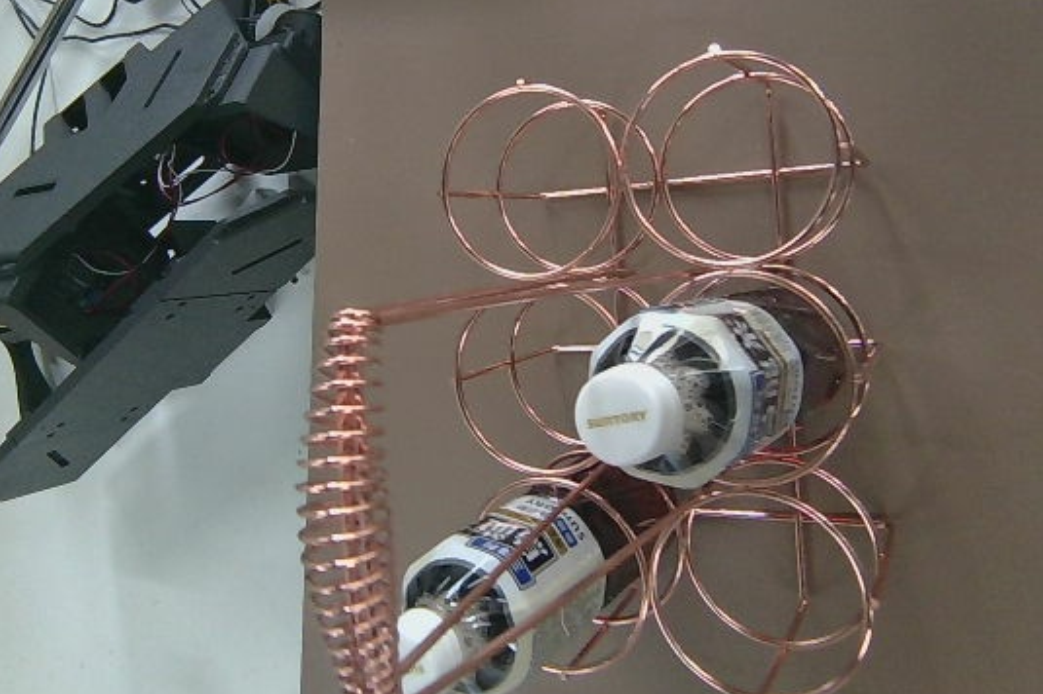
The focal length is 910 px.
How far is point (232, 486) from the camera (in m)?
0.764
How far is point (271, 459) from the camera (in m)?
0.743
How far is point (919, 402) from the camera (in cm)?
43.5
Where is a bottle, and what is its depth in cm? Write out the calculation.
Pixel: (698, 383)
Endpoints: (658, 307), (748, 453)
Size in pixels = sqrt((748 - 658)**2 + (453 - 307)**2) = 172 px
Physical size ~ 5.7 cm
Depth = focal length * physical size / size in pixels = 910 * 5.7 / 172 = 30.2 cm
